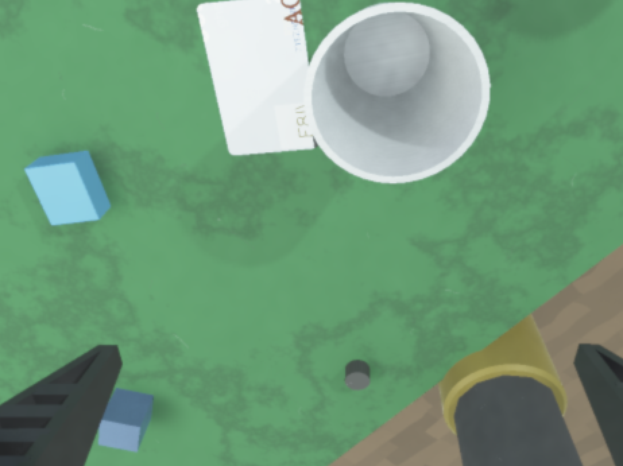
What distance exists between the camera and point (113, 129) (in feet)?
1.017

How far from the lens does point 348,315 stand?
1.219ft

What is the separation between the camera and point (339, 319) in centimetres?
37.4

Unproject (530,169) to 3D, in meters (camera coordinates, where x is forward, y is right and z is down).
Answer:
(0.301, 0.131, -0.038)

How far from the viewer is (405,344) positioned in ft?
1.252

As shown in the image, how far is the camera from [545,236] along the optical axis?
1.064 feet

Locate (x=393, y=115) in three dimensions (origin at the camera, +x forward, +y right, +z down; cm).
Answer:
(26.3, 4.3, -6.1)

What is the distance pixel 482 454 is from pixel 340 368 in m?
0.116

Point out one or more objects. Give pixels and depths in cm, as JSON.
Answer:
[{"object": "cap", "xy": [358, 375], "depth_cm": 38.4}, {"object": "cube", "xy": [126, 419], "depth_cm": 40.8}, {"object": "cup", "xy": [397, 92], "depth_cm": 27.9}, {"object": "card", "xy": [259, 72], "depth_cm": 28.3}, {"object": "block", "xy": [69, 187], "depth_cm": 31.3}]

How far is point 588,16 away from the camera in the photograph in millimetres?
253

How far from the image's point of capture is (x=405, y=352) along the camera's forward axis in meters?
0.386

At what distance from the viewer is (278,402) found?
0.424 m
